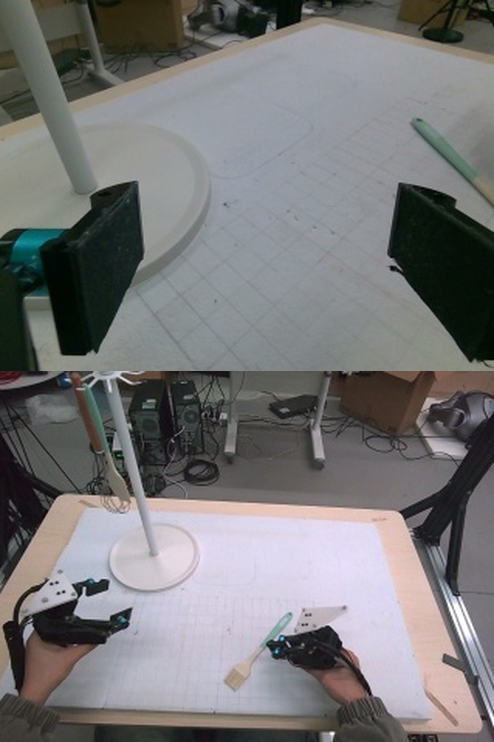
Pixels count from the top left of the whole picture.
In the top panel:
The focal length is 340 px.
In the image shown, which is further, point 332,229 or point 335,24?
point 335,24

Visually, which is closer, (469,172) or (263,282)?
(263,282)

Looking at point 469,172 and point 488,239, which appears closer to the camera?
point 488,239

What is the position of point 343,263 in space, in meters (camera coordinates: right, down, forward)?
(0.067, 0.054, 0.236)

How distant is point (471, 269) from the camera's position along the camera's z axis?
72mm

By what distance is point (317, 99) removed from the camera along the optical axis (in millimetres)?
422

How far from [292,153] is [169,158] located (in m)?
0.120

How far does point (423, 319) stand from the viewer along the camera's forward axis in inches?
8.15

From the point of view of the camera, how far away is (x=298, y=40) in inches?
23.16

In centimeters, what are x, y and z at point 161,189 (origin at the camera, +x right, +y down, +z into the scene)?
(-7.1, 0.3, 27.5)

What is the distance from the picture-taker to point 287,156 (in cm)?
32.9

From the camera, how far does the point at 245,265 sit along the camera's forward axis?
0.767 ft

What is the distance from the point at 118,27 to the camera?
2.145 metres

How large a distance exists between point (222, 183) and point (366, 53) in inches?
15.34

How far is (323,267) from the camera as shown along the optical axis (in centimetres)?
23.3

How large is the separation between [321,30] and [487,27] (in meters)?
2.871

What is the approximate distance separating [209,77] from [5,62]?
7.275 ft
